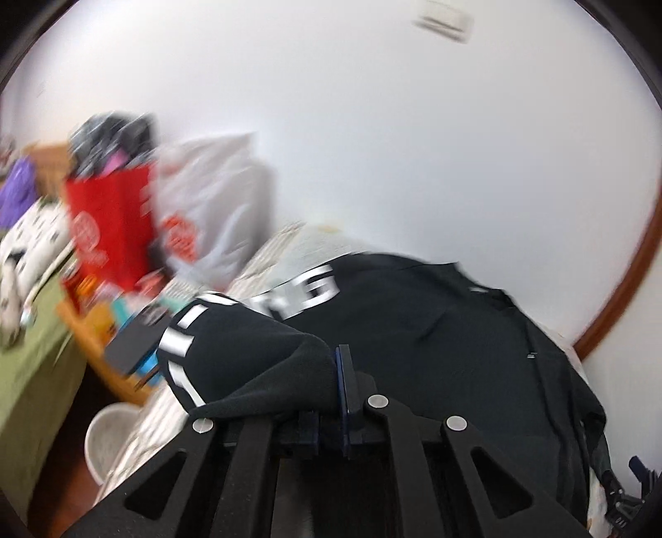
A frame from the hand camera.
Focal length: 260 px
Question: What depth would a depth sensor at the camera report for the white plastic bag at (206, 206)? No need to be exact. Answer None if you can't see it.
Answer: 17 in

